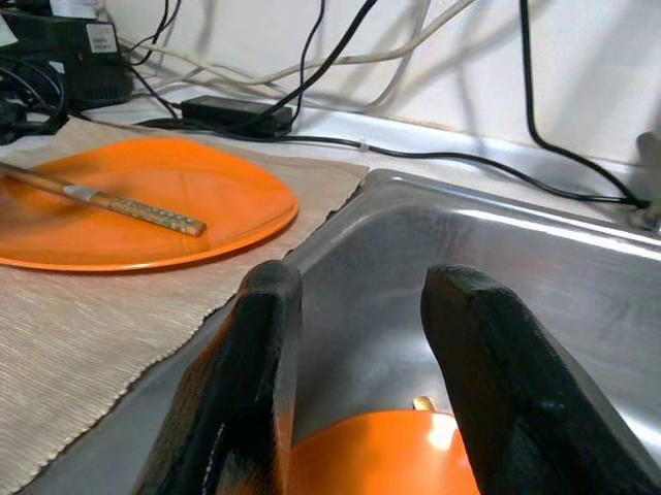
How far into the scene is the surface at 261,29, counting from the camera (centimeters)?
51.6 cm
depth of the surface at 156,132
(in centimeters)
47.7 cm
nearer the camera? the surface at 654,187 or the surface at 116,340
the surface at 116,340
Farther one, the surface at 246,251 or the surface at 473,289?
the surface at 246,251
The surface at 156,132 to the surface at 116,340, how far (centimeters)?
34.5 cm
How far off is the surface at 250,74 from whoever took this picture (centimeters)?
54.8 cm
